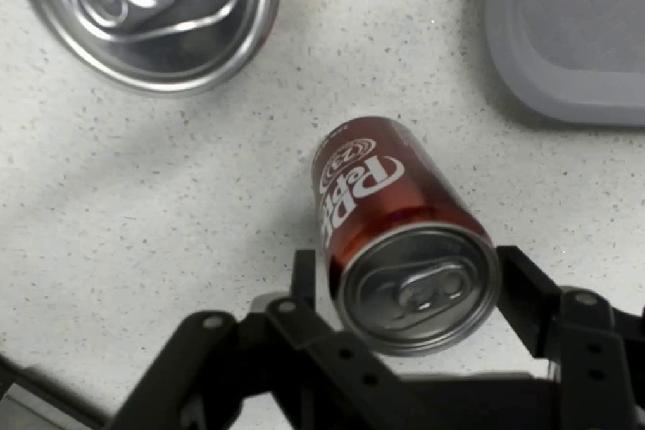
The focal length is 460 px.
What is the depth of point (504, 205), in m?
0.26
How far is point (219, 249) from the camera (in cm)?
26.4
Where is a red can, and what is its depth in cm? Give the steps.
Location: (408, 249)
Edges: (329, 286), (454, 192)
Size in the image = sqrt((454 - 329)**2 + (286 - 192)**2) = 156 px
Physical size ~ 5.2 cm
Distance from the camera = focal length * physical size / size in the image = 460 * 5.2 / 156 = 15.3 cm
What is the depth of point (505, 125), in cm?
23.0
